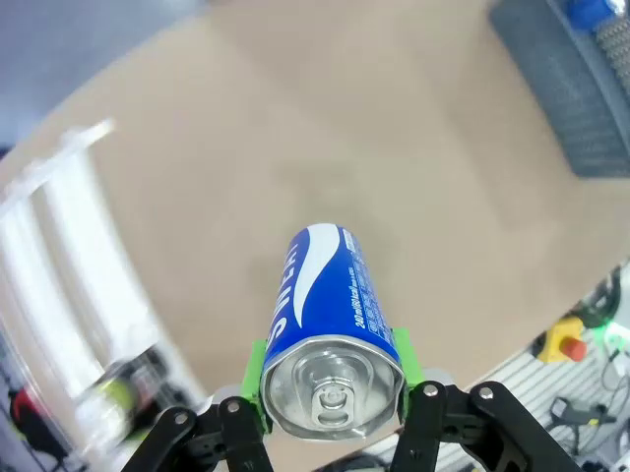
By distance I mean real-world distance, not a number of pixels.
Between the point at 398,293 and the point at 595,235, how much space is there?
0.32 meters

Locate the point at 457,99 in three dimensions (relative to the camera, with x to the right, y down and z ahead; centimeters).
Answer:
(16.5, -19.0, 38.6)

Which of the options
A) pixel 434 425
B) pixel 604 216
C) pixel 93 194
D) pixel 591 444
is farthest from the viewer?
pixel 591 444

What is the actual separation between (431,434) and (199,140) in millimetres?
379

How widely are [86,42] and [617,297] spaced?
1.98m

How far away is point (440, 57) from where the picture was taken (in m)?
0.38

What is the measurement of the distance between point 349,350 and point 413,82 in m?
0.37

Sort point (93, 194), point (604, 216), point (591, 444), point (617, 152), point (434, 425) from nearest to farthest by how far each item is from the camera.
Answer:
point (434, 425) → point (617, 152) → point (93, 194) → point (604, 216) → point (591, 444)

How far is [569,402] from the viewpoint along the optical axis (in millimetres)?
554

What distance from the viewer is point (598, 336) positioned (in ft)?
1.89

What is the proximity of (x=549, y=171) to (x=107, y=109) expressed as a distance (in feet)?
1.89

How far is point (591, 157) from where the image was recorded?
0.35 m

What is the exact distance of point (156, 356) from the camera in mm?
384

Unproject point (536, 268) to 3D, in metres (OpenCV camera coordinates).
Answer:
(0.282, 0.018, 0.410)

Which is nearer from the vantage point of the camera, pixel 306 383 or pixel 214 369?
pixel 306 383

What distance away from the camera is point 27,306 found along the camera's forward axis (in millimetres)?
371

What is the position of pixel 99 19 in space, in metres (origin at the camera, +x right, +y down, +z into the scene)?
(-0.963, -1.024, 1.078)

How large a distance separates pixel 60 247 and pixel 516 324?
0.60m

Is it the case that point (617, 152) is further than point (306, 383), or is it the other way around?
point (617, 152)

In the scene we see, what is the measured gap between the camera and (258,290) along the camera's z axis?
392mm

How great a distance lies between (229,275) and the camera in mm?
388

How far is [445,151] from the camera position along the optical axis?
390 millimetres
